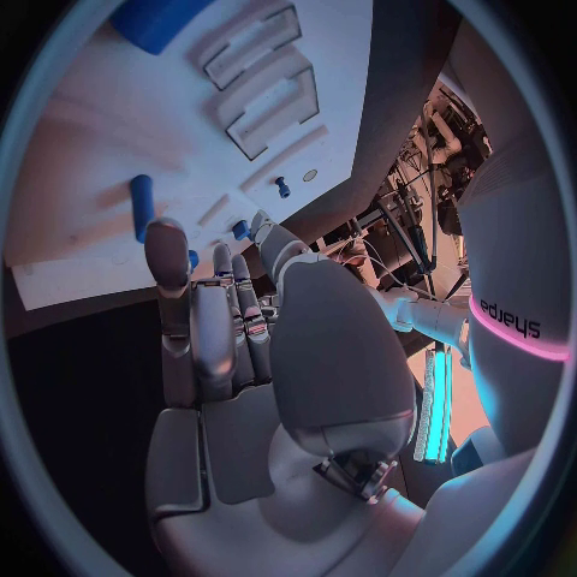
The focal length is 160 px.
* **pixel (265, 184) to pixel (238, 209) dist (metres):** 0.05
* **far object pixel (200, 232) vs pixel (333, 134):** pixel (200, 232)
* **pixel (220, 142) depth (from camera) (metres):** 0.11
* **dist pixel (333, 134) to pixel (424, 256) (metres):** 0.72
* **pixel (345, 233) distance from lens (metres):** 1.61
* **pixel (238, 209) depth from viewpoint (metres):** 0.20
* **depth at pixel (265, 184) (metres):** 0.18
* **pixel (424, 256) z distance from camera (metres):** 0.57
